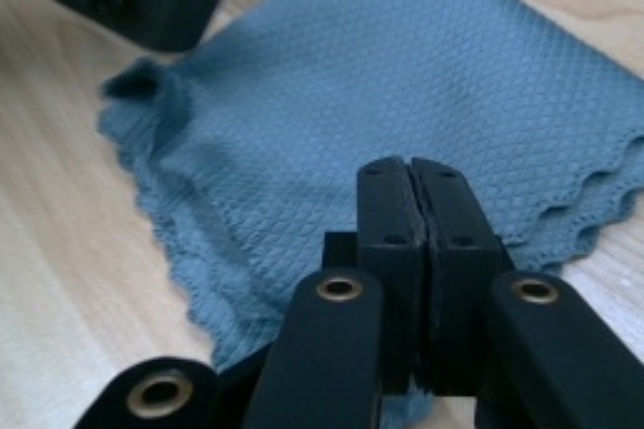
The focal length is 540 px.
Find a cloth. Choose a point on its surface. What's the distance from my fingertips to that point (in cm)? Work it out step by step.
Where the fingertips would meet: pixel (403, 218), depth ≈ 11.2 cm
Cloth: pixel (390, 61), depth ≈ 15.8 cm
Ahead = object depth - fingertip depth = 15.8 - 11.2 = 4.6 cm
Right of the fingertips ≈ 0.0 cm
Down from the fingertips ≈ -4.3 cm
Straight-line distance = sqrt(ahead^2 + right^2 + down^2) = sqrt(4.6^2 + 0.0^2 + (-4.3)^2) = 6.3 cm
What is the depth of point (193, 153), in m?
0.149
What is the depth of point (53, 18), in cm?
20.2
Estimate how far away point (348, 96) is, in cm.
15.6
